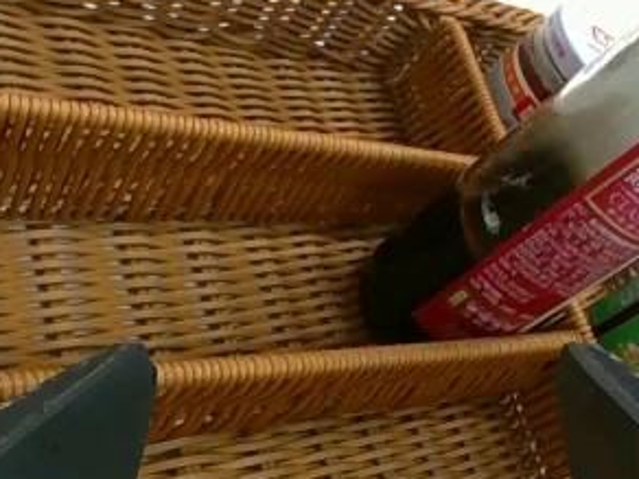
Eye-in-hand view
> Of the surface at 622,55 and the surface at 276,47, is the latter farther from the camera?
Yes
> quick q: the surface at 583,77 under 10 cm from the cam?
No
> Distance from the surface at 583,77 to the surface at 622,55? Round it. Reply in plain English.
Somewhere around 2 cm.
